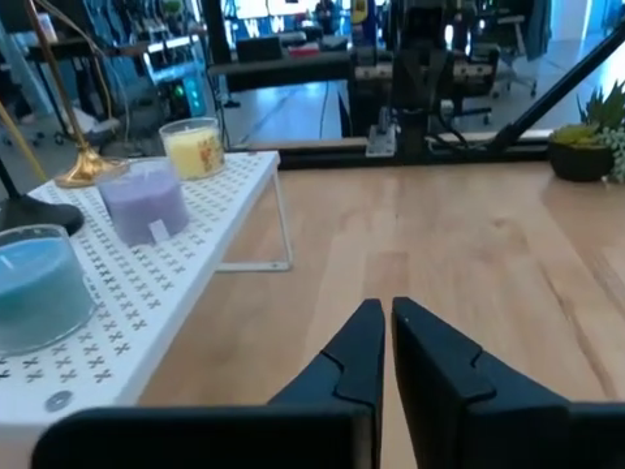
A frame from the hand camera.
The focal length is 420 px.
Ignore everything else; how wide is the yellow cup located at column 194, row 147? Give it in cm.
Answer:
4.8
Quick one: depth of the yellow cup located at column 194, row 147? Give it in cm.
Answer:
36.8
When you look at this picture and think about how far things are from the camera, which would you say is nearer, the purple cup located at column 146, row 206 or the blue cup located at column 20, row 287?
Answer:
blue cup
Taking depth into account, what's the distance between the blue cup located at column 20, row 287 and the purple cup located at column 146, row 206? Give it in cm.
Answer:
9.8
